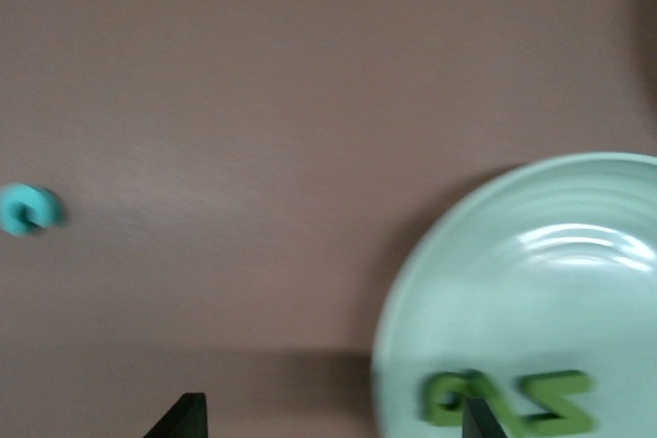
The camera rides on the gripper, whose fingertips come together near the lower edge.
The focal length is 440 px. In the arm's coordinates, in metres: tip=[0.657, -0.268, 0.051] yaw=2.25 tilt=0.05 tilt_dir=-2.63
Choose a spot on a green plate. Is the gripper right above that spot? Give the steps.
Green plate: pixel (557, 299)
Where the gripper would land: (341, 372)
Offset right in the image ≈ 0.107 m
Offset up in the image ≈ 0.035 m
Image right, in the arm's axes = (cos(yaw), sin(yaw)) = (cos(2.25), sin(2.25)) = (-0.628, 0.778)
Image up, in the arm's axes = (-sin(yaw), cos(yaw)) = (-0.778, -0.628)
Move = offset right × image right + offset up × image up = 0.107 × (-0.628, 0.778) + 0.035 × (-0.778, -0.628) = (-0.094, 0.061) m
New position = tip + move = (0.657, -0.268) + (-0.094, 0.061) = (0.563, -0.207) m
Distance to move = √((-0.094)² + 0.061²) = 0.112 m
Lined up (within 0.02 m)? 0.112 ≥ 0.02, so no
